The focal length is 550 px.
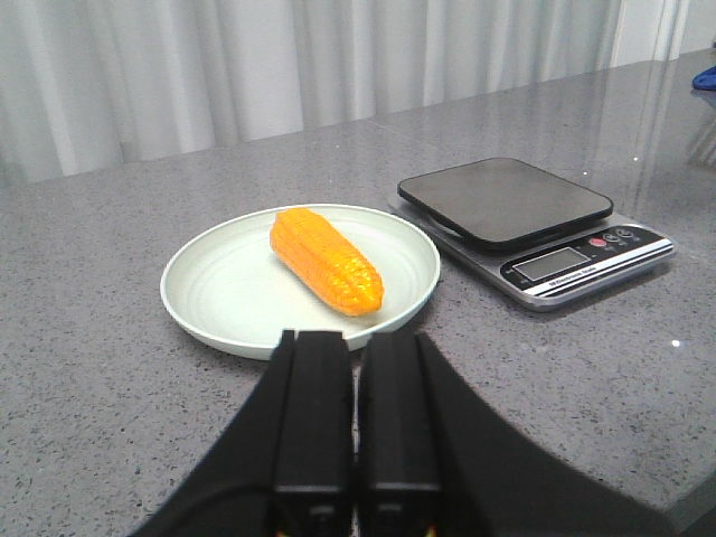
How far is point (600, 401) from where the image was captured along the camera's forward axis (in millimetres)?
303

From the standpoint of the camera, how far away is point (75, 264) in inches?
18.44

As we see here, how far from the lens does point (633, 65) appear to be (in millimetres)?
1063

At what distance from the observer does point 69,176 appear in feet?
2.184

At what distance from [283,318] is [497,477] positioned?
317mm

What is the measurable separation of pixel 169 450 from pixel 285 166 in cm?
43.0

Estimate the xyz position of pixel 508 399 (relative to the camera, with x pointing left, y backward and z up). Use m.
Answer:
(-0.083, -0.307, -0.087)

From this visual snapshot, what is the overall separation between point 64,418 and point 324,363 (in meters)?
0.274

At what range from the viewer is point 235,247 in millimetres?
452

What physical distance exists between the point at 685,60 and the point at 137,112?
0.997 metres

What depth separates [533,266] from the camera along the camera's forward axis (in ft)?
1.271

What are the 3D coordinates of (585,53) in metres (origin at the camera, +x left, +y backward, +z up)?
(-0.422, -1.029, 0.354)

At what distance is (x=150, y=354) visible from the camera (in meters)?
0.357

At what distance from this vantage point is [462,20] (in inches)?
34.63

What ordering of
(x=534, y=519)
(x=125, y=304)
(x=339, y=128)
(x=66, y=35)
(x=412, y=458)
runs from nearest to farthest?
(x=534, y=519)
(x=412, y=458)
(x=125, y=304)
(x=66, y=35)
(x=339, y=128)

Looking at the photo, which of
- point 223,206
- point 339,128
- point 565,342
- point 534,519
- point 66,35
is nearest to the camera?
point 534,519

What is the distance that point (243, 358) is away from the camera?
1.139 ft

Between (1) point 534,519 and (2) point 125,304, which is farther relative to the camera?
(2) point 125,304

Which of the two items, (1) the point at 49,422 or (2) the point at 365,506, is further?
(1) the point at 49,422

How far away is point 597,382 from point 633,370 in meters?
0.025

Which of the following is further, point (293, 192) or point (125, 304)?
point (293, 192)

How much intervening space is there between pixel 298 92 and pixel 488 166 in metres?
0.346

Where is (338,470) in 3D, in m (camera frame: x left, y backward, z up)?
(0.003, -0.075, -0.031)
